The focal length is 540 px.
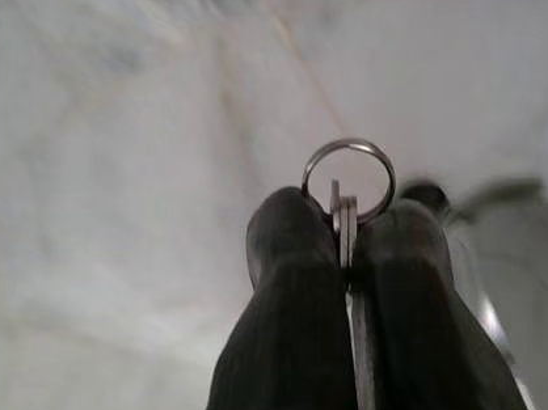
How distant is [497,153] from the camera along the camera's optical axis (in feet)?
1.98

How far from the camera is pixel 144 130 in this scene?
2.137ft

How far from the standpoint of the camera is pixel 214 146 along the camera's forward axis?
0.64 meters

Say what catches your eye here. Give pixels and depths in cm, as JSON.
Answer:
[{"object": "keys", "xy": [344, 236], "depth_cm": 9.1}]

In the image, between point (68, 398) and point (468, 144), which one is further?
point (68, 398)

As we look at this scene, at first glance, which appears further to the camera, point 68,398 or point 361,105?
point 68,398

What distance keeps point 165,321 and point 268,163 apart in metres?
0.24

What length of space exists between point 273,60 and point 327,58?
0.206 ft

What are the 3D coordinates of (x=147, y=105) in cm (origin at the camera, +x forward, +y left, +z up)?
(64.7, 15.2, 12.0)

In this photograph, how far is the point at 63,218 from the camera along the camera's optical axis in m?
0.68

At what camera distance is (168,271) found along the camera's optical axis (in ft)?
2.21

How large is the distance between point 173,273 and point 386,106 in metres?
0.33

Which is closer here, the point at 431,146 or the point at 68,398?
the point at 431,146

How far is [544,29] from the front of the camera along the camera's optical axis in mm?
587

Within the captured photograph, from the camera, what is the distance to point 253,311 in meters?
0.07

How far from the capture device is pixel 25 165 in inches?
26.63

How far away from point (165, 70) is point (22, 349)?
408 mm

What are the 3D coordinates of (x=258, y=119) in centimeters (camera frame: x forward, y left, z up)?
(63.0, 1.8, 10.1)
